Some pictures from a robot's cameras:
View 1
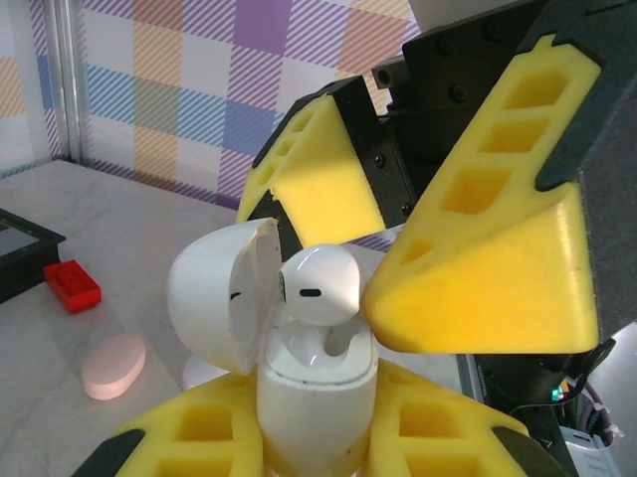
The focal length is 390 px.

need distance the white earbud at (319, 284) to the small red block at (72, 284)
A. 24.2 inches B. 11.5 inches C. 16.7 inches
C
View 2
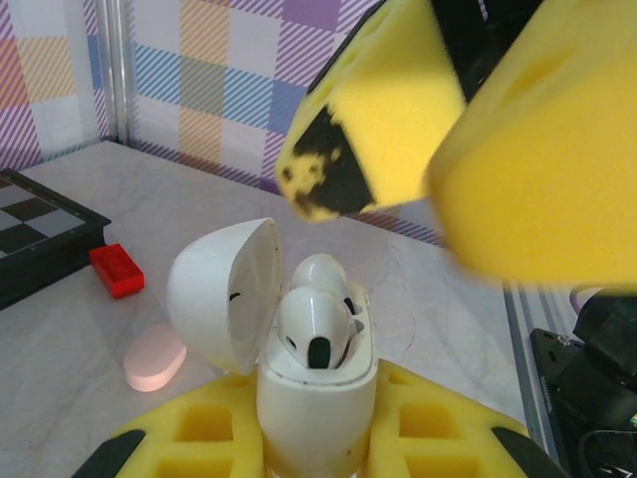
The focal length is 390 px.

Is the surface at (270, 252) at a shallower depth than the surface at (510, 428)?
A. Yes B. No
B
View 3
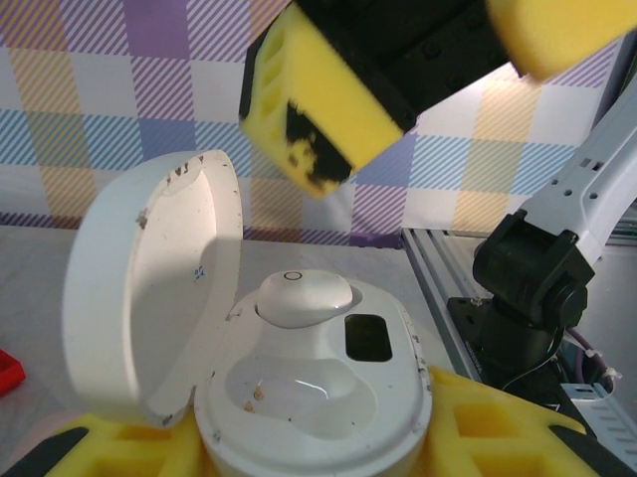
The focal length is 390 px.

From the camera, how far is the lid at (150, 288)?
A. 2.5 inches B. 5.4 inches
A
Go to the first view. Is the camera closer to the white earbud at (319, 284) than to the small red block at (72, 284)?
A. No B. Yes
B
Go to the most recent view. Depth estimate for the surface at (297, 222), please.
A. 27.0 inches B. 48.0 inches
A
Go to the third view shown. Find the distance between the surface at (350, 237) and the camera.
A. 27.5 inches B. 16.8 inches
A
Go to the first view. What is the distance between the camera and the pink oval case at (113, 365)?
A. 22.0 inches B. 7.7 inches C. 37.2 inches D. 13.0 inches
D
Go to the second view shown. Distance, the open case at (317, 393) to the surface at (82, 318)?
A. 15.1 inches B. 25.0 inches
A
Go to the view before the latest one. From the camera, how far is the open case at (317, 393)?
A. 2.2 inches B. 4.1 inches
A
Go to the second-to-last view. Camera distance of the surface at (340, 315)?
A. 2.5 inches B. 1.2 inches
A
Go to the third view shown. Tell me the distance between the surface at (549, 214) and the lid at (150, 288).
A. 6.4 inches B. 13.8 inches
B
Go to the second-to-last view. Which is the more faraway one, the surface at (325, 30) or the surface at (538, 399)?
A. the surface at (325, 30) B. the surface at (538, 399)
A
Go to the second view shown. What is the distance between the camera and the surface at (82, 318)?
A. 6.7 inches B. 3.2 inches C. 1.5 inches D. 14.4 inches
D
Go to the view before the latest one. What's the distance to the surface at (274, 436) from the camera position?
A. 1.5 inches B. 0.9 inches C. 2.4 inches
C
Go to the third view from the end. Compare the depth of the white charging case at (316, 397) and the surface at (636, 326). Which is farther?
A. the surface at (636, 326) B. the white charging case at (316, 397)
A
